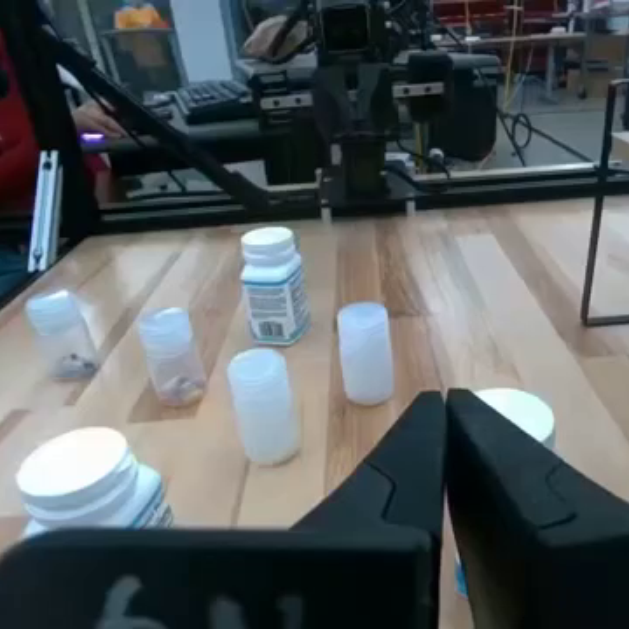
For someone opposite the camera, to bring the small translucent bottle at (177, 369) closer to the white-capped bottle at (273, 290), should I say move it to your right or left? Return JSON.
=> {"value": "left"}
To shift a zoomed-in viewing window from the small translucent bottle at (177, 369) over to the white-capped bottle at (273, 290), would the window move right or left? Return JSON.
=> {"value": "right"}
